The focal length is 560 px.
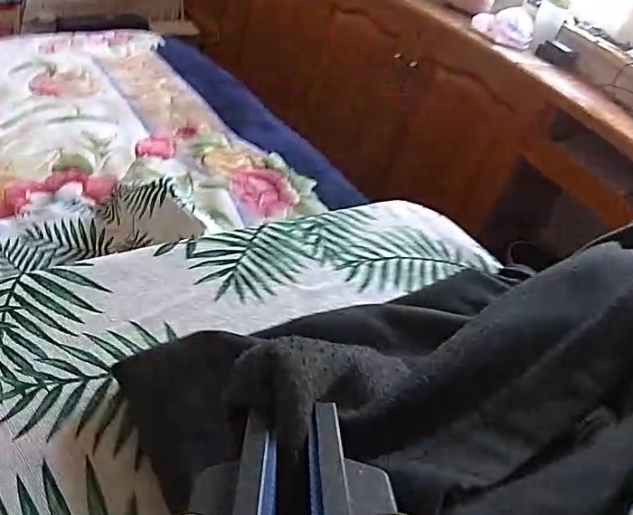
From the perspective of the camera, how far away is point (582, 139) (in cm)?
113.9

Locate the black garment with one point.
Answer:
(488, 393)

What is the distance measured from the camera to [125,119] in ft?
2.928

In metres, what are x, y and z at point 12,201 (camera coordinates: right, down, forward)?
(-0.389, -0.076, 0.642)

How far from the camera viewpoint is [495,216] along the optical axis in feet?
4.291

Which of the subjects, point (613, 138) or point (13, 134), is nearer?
point (13, 134)

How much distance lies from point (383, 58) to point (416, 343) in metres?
1.282

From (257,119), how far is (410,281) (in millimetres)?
786

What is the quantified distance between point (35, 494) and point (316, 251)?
0.677ft

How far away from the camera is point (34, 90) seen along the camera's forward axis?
893mm

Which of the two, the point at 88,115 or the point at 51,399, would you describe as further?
the point at 88,115

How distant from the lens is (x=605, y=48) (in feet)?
4.140

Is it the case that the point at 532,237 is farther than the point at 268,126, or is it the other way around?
the point at 532,237

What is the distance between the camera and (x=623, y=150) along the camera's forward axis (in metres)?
1.023

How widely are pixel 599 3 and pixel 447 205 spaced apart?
0.778 meters

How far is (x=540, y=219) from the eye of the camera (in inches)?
57.81

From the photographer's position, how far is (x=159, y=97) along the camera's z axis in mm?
1002

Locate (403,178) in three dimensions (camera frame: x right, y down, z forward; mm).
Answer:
(226, -204, 1434)
